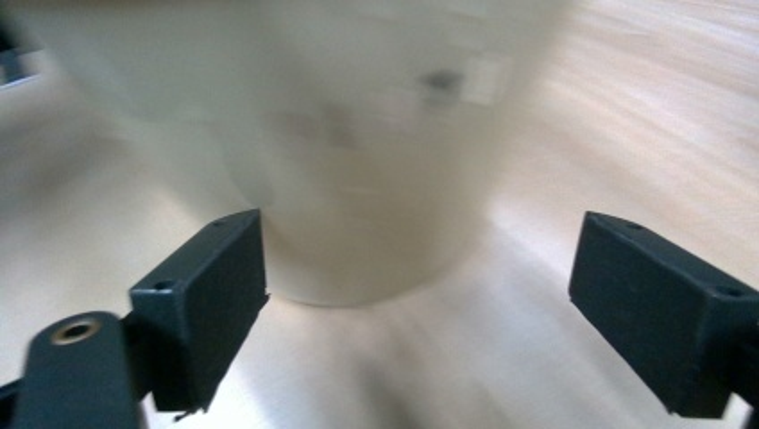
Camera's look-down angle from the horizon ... 53 deg
